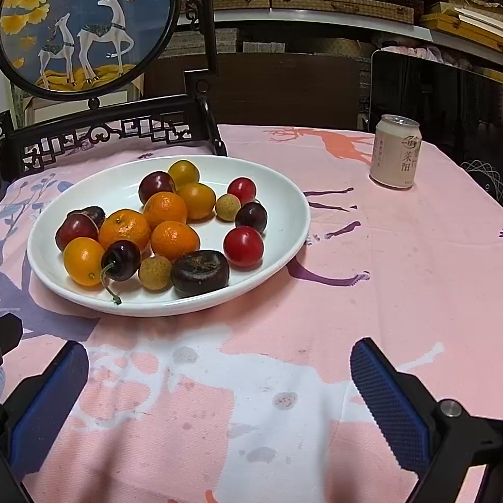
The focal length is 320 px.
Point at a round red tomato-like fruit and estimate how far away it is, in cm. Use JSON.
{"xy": [244, 242], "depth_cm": 23.5}
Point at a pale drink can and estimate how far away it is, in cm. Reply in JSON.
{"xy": [396, 149], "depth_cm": 33.9}
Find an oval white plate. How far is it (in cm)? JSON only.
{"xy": [112, 189], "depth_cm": 35.0}
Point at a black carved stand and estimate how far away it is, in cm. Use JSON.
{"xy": [175, 118], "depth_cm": 49.1}
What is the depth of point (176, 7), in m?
0.38
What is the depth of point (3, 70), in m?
0.35
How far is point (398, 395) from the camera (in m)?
0.07
